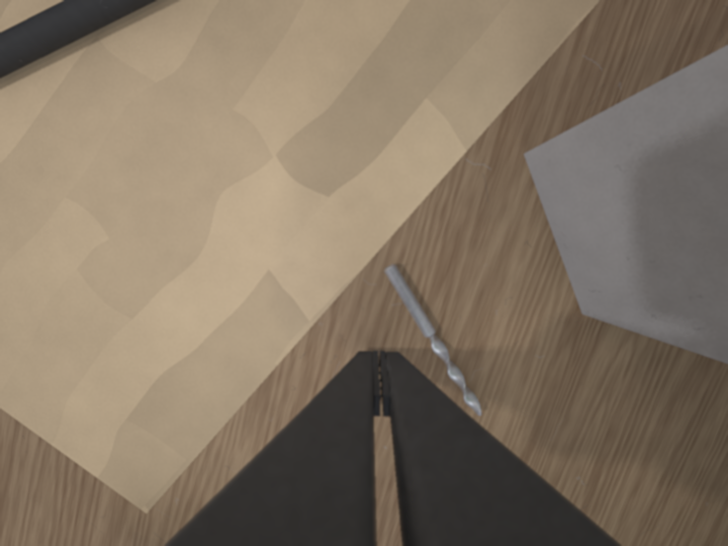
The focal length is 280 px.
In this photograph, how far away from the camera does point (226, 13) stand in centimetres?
10.8

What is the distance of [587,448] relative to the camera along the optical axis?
131 mm

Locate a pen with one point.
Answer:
[59,28]

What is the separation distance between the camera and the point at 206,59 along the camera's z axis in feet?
0.362

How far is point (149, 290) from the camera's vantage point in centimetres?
12.1

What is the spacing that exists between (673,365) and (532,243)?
0.286 ft

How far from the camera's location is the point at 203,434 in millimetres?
129

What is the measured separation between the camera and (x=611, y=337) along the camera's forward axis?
0.407 ft

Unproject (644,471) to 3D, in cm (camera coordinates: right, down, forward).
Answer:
(13.3, 9.4, 13.2)

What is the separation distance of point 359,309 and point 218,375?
70 millimetres

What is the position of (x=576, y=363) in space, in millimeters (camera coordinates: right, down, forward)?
(96, 41, 126)

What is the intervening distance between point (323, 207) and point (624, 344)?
146 millimetres

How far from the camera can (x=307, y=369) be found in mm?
126

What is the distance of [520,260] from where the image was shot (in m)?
0.120

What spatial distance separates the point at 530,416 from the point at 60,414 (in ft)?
0.708
